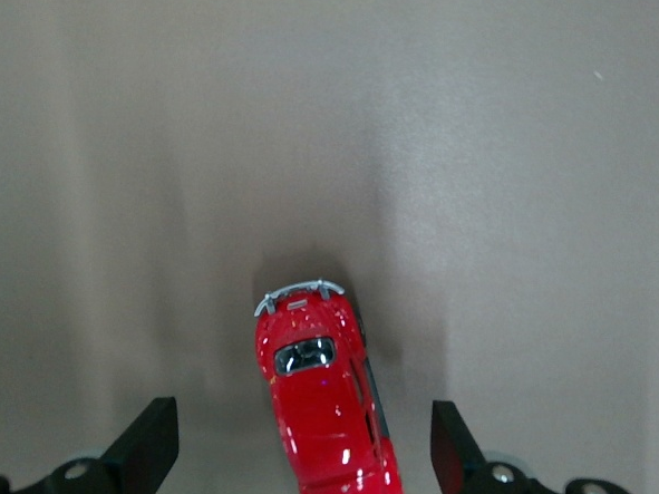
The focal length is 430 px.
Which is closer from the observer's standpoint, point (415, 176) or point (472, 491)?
point (472, 491)

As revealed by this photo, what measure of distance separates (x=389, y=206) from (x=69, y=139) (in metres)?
0.146

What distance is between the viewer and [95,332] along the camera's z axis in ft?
0.670

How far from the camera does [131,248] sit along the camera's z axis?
0.199m

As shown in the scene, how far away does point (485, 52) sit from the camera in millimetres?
184

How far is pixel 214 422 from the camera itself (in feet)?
0.680

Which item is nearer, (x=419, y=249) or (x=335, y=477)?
(x=335, y=477)

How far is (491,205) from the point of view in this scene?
19.1cm

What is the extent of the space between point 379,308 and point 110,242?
0.127 meters

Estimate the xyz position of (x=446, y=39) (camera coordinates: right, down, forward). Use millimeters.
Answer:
(50, -89, 184)

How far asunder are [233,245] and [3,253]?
10.8 cm

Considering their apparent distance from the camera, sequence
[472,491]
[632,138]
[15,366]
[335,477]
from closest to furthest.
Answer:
[472,491] → [335,477] → [632,138] → [15,366]

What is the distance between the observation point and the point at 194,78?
0.190 m

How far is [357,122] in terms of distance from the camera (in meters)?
0.189

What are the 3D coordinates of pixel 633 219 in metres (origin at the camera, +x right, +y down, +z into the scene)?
(0.137, -0.013, 0.189)

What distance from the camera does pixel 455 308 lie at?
0.197 m

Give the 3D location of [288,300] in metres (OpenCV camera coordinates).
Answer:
(-0.017, 0.022, 0.180)

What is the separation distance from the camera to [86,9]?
0.188 meters

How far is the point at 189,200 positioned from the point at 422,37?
124 millimetres

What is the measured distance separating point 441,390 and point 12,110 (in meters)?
0.233

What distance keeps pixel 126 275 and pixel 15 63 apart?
0.343 ft

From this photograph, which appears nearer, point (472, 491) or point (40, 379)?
point (472, 491)

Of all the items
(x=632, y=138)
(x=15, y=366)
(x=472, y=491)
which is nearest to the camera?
(x=472, y=491)
